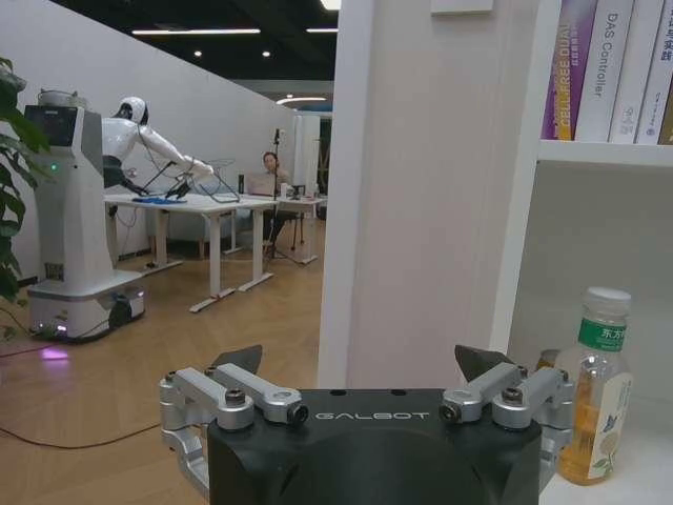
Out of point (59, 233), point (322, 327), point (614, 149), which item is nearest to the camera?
point (614, 149)

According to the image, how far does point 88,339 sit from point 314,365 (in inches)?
50.83

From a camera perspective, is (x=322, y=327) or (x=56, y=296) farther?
(x=56, y=296)

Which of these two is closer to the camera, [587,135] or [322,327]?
[587,135]

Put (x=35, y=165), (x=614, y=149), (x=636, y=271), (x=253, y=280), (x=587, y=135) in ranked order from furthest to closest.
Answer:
(x=253, y=280), (x=35, y=165), (x=636, y=271), (x=587, y=135), (x=614, y=149)

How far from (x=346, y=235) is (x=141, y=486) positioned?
4.033ft

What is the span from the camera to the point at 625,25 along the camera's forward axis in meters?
0.39

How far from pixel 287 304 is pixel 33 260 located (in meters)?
2.02

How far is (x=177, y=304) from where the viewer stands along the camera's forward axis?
118.57 inches

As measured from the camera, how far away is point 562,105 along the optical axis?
1.364 ft

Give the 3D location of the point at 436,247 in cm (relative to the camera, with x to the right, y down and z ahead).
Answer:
(15.8, -1.7, 66.1)

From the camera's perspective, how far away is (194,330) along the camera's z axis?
8.520 feet

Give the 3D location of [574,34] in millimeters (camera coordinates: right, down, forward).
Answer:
(232, -220, 401)

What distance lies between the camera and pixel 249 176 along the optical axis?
453.8 centimetres

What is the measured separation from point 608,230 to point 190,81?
517.3 centimetres

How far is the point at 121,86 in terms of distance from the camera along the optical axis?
3882 millimetres

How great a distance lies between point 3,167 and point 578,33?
1.97m

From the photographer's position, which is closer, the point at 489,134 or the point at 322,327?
the point at 489,134

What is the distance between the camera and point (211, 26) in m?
5.68

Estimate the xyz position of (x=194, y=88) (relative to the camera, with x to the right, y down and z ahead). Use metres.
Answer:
(-1.722, -2.026, 4.905)

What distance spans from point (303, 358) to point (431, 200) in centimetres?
185.2

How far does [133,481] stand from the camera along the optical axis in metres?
1.37

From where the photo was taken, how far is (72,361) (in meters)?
2.11
